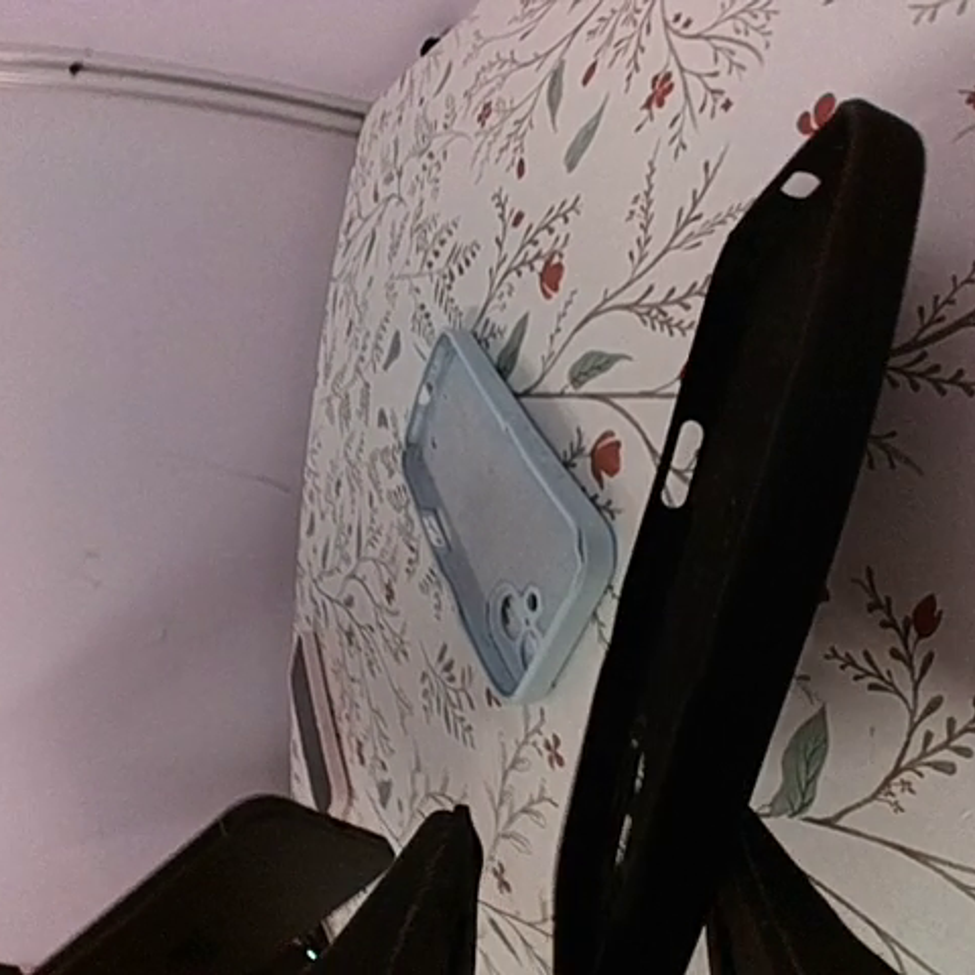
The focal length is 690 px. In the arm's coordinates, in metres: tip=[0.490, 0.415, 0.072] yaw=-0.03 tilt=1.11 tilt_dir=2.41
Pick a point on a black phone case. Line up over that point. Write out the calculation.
Black phone case: at (762, 537)
Going straight down, the gripper lands at: (836, 766)
Error right in the image ≈ 0.038 m (as if seen from straight overhead; perspective puts the point's pixel left of the landing spot)
Error up in the image ≈ 0.041 m
Image right, in the arm's axes = (cos(yaw), sin(yaw)) = (cos(-0.03), sin(-0.03)) = (1.000, -0.030)
Image up, in the arm's axes = (-sin(yaw), cos(yaw)) = (0.030, 1.000)
Move = error right × image right + error up × image up = 0.038 × (1.000, -0.030) + 0.041 × (0.030, 1.000) = (0.039, 0.040) m
Target = tip + move = (0.490, 0.415) + (0.039, 0.040) = (0.529, 0.455) m
Distance to move = √(0.039² + 0.040²) = 0.056 m
Already lined up (within 0.02 m)? 0.056 ≥ 0.02, so no
